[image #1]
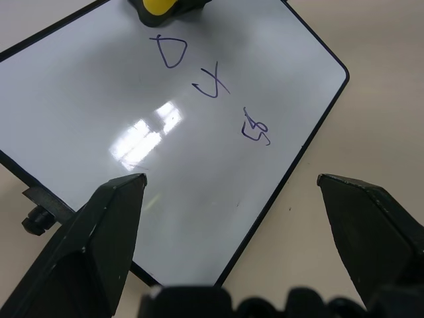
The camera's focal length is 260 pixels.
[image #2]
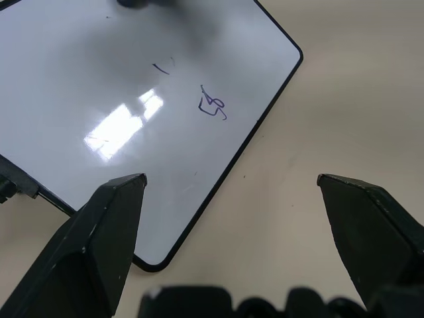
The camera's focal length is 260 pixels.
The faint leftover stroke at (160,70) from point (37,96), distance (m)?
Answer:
0.081
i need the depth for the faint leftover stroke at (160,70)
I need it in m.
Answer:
0.191
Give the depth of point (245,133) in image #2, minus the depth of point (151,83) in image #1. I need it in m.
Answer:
0.046
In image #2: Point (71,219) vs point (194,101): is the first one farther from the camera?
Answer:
no
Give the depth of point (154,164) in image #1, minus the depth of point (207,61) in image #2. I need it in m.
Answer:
-0.054
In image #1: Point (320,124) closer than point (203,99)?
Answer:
no
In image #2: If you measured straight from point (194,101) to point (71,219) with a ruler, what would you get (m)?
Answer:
0.148
